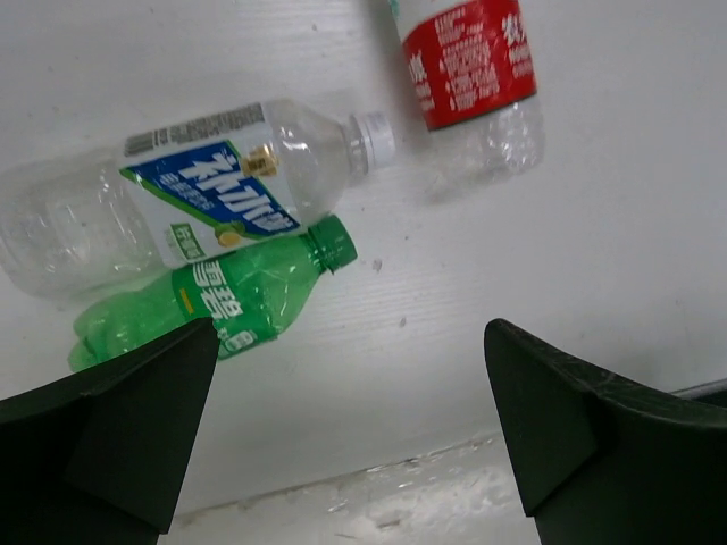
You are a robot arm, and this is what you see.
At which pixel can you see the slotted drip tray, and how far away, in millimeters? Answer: I'd need a view that shows the slotted drip tray, and this one doesn't.
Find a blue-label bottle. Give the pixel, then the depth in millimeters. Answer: column 194, row 199, 205 mm
